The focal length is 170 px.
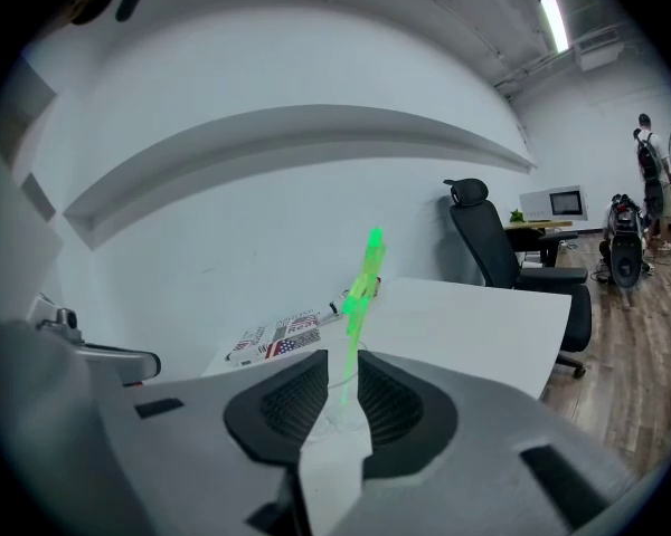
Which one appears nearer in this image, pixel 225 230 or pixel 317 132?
pixel 225 230

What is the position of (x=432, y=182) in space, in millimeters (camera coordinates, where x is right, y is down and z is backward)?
(560, -501, -841)

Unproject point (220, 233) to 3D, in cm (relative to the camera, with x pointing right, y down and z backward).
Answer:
(-41.1, -12.3, -53.6)

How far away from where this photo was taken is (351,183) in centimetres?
68.7

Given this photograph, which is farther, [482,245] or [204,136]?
[482,245]

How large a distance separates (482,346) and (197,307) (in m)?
0.802

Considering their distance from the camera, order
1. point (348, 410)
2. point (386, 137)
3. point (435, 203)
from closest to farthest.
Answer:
1. point (348, 410)
2. point (386, 137)
3. point (435, 203)

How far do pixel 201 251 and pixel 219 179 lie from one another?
0.280 m

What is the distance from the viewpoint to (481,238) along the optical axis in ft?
2.165

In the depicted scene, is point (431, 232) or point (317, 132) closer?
point (317, 132)

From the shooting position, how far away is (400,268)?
2.504 ft

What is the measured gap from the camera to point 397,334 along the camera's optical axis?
341 mm

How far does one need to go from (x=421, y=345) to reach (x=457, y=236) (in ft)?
3.080

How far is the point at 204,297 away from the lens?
20.40 inches

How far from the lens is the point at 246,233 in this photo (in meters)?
0.565

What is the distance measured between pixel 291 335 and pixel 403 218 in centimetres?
70.5

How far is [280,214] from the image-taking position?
1.968 feet

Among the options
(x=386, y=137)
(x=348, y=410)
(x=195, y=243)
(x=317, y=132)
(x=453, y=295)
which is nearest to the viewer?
(x=348, y=410)

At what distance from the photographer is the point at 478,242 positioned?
64.5 centimetres

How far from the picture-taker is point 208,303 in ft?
1.715

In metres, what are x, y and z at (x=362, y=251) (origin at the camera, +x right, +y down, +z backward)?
(0.115, -0.069, -0.702)

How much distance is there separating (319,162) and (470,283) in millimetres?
1168

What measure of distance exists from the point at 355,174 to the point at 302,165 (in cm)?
23.1
